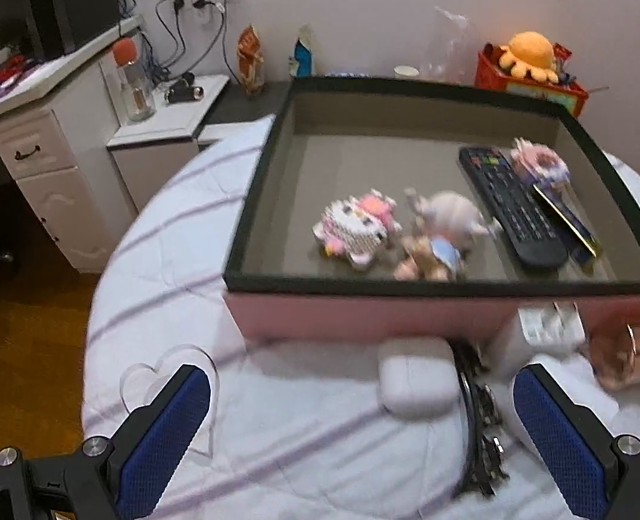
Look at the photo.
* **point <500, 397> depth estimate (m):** 0.18
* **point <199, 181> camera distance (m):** 0.31
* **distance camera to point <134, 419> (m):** 0.08
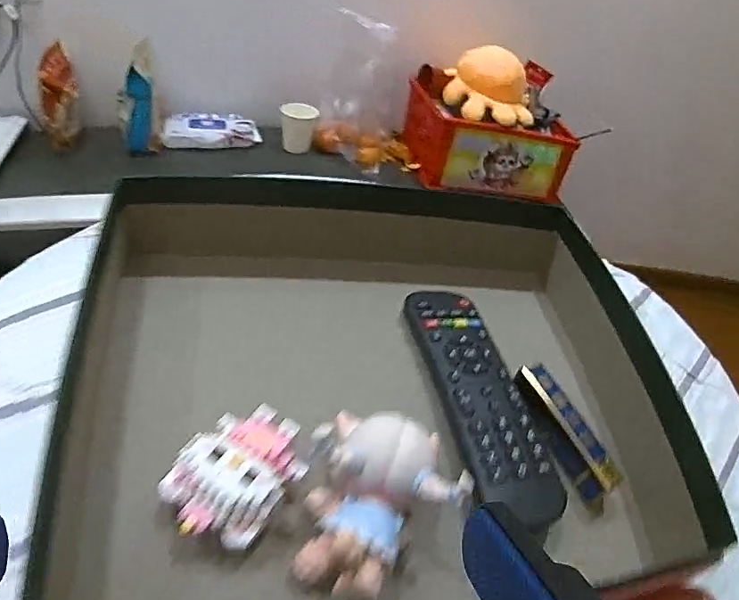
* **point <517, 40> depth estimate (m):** 1.13
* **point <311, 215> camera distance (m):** 0.31
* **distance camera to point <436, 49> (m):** 1.11
